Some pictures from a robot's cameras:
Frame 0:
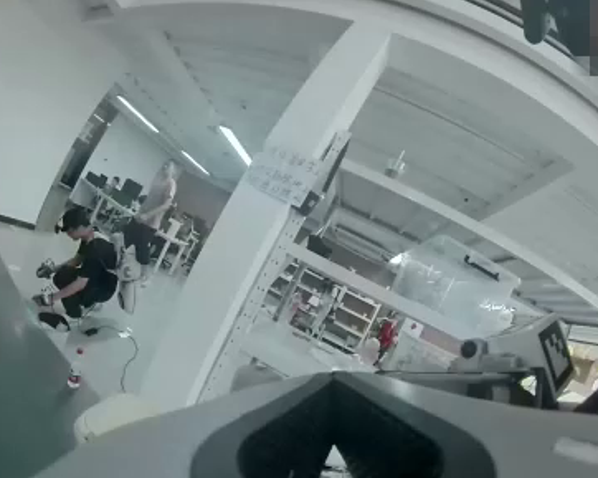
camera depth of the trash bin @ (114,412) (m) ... 0.62
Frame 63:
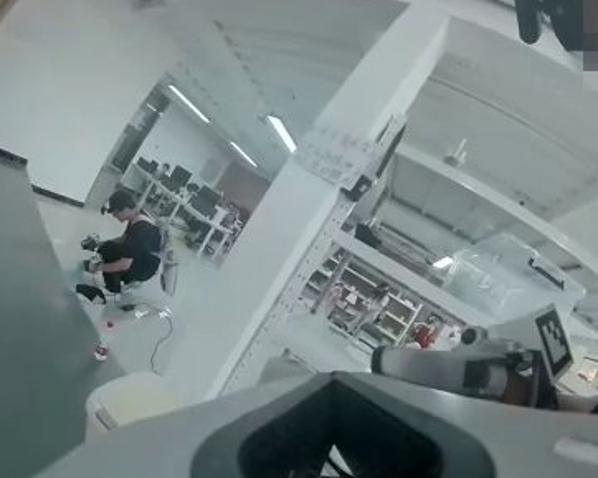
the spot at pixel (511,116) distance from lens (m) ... 1.34
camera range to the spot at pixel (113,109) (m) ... 2.97
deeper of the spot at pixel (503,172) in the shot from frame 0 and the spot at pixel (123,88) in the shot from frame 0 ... spot at pixel (123,88) in the shot from frame 0
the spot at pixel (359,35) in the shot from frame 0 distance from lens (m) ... 1.08
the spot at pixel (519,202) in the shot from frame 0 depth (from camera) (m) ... 1.62
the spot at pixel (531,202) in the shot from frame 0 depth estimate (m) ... 1.53
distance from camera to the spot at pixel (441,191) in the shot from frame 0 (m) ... 2.59
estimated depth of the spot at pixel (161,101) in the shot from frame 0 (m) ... 4.20
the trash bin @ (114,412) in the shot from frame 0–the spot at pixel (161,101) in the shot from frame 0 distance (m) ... 5.19
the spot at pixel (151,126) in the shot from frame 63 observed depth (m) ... 5.53
